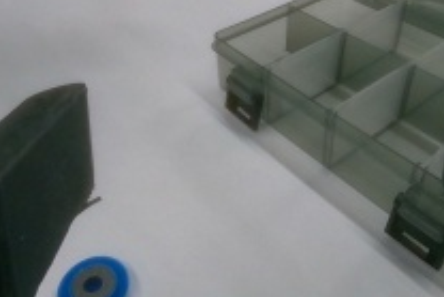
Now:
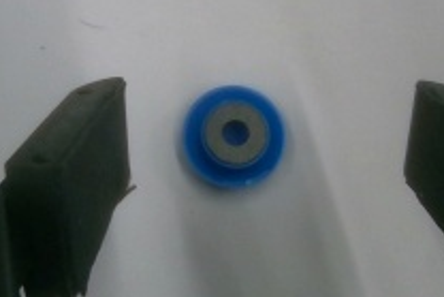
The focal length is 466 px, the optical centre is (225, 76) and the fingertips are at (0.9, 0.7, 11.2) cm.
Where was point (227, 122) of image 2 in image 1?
[91, 277]
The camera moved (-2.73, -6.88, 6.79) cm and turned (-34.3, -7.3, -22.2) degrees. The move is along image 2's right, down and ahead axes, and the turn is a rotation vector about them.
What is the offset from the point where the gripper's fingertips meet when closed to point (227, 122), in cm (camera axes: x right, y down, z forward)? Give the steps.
In image 1: (91, 277)
Lens distortion: small
Corrected for the turn = (91, 277) rotated by (34.3, 7.3, 22.2) degrees = (149, -59)
Parallax in y = -59 - 122 = -181 px
Pixels from centre = -59 - 76 = -135 px
Depth = (focal length * move down - pixels from centre * move ahead) / parallax = (466 * (-6.88) - (-135) * 6.79) / (-181) = (-3206.08 - (-916.65)) / (-181) = -2289.43 / (-181) = 12.6 cm
Right of the camera = (x - centre x) * depth / focal length = (227 - 225) * 12.6 / 466 = 0.1 cm
Down from the camera = (y - centre y) * depth / focal length = (122 - 76) * 12.6 / 466 = 1.2 cm
From the fingertips = (right, down, depth) - fingertips = (0.1, 1.2, 12.6) - (0.9, 0.7, 11.2) = (-0.8, 0.5, 1.4) cm
Between the fingers? maybe
